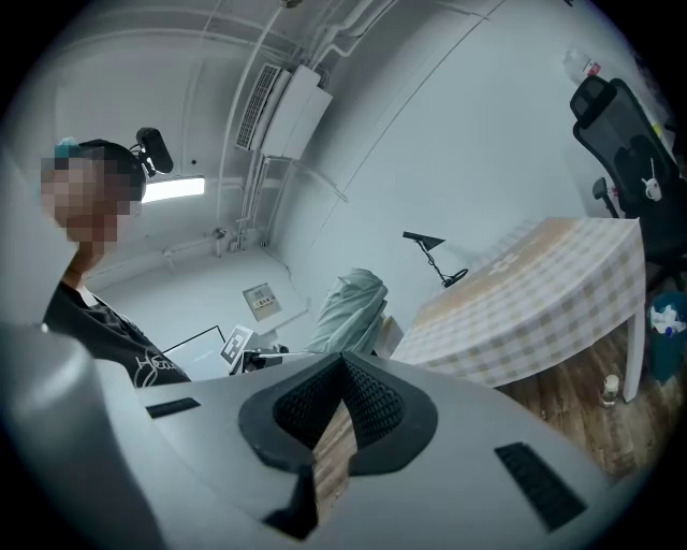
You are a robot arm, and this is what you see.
**Question:** Estimate the camera's range to pixel 329,207. Give it in meters. Format: JSON
**Answer:** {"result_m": 1.94}

**Question:** From the camera, how far is pixel 259,329 in meters? Format: JSON
**Answer:** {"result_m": 2.14}

**Question:** Identify the one closer to the camera: pixel 267,257 or pixel 239,297. Format: JSON
**Answer:** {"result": "pixel 239,297"}

**Question:** Need depth of pixel 202,273 from the camera. Give it in meters. Format: JSON
**Answer:** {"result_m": 2.06}

**Question:** Depth to pixel 335,244, please. Give it in meters. Format: JSON
**Answer:** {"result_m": 2.04}

**Question:** camera to pixel 344,235 distance pls
Give it in meters. Format: JSON
**Answer:** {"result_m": 1.91}

**Question:** How far would I have to move to get from pixel 329,207 to pixel 344,235 in a straight line in meters? Format: JSON
**Answer:** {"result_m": 0.41}

